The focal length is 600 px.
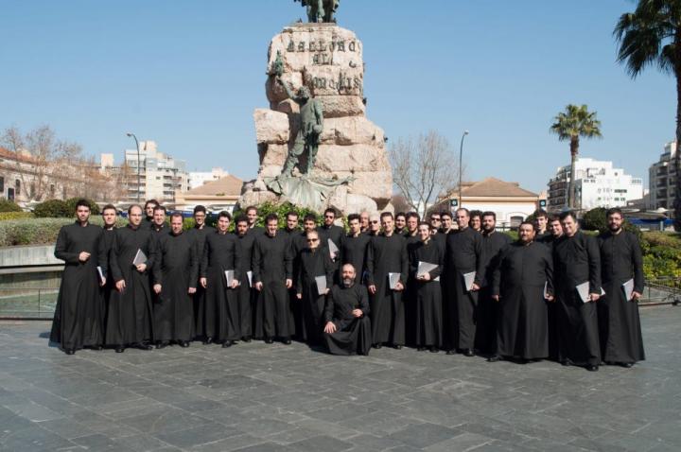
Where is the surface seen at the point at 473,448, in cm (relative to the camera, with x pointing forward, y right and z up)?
(421, 93, -155)

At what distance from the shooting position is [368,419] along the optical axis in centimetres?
484

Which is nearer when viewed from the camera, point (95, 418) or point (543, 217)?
point (95, 418)

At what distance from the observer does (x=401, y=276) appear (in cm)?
804

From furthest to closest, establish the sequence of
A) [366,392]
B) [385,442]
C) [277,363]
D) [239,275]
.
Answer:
[239,275] > [277,363] > [366,392] > [385,442]

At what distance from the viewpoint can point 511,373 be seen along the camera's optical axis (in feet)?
21.5

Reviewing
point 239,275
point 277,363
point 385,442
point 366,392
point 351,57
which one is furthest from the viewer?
point 351,57

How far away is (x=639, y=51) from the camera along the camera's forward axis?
20.6 meters

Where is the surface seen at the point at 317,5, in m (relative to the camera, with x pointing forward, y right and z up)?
(15.84, -0.61, 5.80)

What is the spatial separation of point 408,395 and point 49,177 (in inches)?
2027

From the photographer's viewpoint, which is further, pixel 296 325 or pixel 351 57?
pixel 351 57

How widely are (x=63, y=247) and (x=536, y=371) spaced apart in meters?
5.92

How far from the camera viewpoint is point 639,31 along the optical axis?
2059 cm

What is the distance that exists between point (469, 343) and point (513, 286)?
3.10 feet

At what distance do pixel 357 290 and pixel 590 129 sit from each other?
35421mm

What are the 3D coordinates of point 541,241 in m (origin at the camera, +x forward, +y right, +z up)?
(7.55, 2.51, -0.20)

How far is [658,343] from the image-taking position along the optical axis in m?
8.17

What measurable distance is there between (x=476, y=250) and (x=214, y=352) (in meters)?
3.59

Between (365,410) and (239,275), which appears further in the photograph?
(239,275)

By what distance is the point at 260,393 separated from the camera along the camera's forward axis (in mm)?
5586

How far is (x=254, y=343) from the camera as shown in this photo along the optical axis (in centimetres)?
825

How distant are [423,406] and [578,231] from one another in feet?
10.9

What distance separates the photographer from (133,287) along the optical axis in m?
7.91
